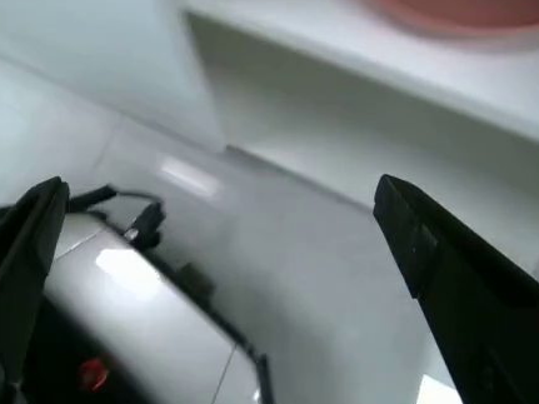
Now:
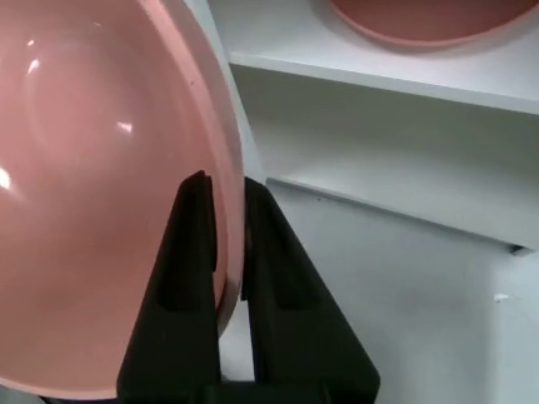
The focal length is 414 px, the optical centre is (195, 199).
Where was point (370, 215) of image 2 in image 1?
[333, 197]
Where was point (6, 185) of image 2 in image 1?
out of view
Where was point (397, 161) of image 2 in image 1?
[372, 147]
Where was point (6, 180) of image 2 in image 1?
out of view
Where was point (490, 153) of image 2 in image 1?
[479, 151]
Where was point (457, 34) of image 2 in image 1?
[494, 17]
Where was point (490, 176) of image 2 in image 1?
[473, 179]
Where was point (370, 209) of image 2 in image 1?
[334, 190]
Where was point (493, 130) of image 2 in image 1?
[488, 124]
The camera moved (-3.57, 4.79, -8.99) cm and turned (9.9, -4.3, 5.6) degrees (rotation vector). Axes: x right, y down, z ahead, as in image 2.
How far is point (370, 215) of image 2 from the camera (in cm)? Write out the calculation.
Match in image 1: (333, 197)
Lens distortion: small
Corrected for the turn = (333, 197) rotated by (-9.9, 4.3, -5.6) degrees = (373, 254)
Shift in y = 254 - 215 = 39 px
Pixels from centre = 254 - 199 = 55 px
Depth = (focal length * move down - pixels from centre * move ahead) / shift = (414 * 4.79 - 55 * (-8.99)) / 39 = (1983.06 - (-494.45)) / 39 = 2477.51 / 39 = 63.5 cm
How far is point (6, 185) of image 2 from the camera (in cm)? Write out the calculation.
Match in image 1: out of view, so can't triangulate
Depth: about 17.9 cm
